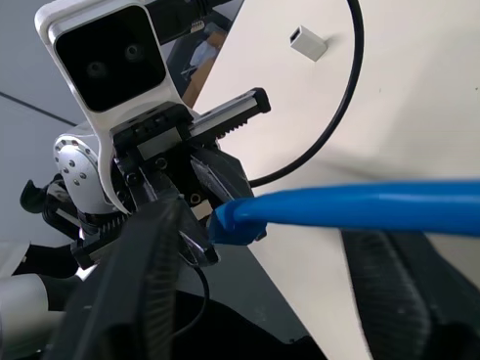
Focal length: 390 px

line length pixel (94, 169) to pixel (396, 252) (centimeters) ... 22
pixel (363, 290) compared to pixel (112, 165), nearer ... pixel (363, 290)
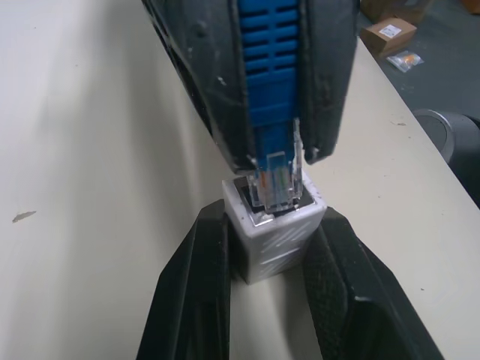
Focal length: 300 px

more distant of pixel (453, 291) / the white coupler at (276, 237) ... pixel (453, 291)
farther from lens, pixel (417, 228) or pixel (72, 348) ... pixel (417, 228)
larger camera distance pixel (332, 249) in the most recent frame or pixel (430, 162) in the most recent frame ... pixel (430, 162) in the most recent frame
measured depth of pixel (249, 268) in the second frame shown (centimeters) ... 8
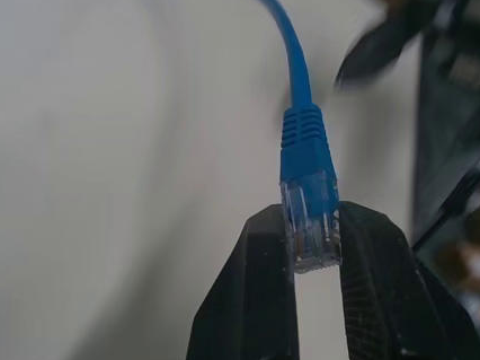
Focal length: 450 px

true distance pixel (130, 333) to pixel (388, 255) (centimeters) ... 9
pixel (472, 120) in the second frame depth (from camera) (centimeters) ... 28
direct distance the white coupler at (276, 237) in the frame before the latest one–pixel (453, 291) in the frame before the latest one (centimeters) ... 7
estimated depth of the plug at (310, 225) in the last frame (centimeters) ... 9
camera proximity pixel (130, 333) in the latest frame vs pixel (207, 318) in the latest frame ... pixel (207, 318) in the latest frame
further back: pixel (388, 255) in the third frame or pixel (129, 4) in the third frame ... pixel (129, 4) in the third frame
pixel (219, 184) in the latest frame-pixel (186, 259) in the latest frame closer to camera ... pixel (186, 259) in the latest frame
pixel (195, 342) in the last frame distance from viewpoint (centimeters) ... 6
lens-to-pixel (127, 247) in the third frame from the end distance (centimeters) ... 7
